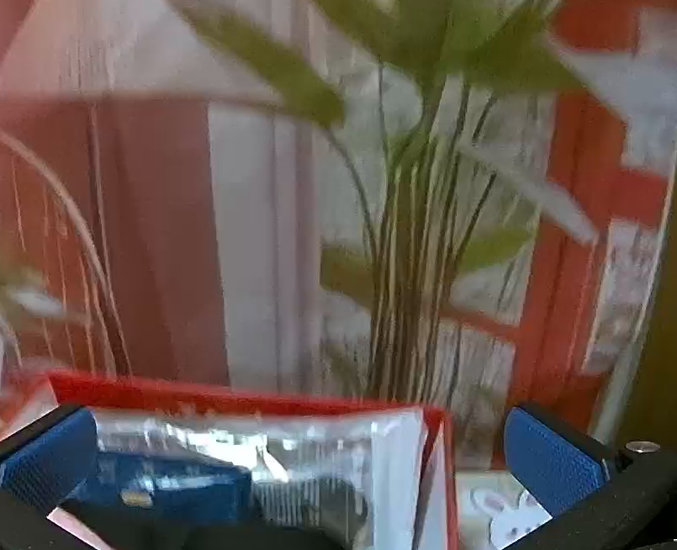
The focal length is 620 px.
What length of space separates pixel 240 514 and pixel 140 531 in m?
0.067

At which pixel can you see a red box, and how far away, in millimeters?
[246,399], 434 millimeters

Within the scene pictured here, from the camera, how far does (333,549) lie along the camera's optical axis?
33.7cm

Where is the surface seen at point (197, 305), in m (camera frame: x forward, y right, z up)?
(0.603, -0.138, -0.030)

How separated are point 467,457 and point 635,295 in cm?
25.2

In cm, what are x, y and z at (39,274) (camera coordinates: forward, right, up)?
(59.5, -30.8, -0.1)

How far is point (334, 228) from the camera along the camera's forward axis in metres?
0.557

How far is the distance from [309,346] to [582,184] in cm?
30.3

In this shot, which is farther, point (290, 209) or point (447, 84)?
point (290, 209)

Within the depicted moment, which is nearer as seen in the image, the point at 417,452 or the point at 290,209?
the point at 417,452

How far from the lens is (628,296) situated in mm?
502

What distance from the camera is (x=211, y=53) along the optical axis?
0.484 m

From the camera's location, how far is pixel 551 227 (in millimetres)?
515

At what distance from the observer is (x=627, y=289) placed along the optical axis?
1.643 feet

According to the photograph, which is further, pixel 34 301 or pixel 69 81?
pixel 34 301

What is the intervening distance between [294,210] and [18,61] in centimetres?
29.8

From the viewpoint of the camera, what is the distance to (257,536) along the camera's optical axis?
1.112 ft

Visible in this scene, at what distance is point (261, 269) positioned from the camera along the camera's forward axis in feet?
1.906

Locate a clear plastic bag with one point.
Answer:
(305, 451)
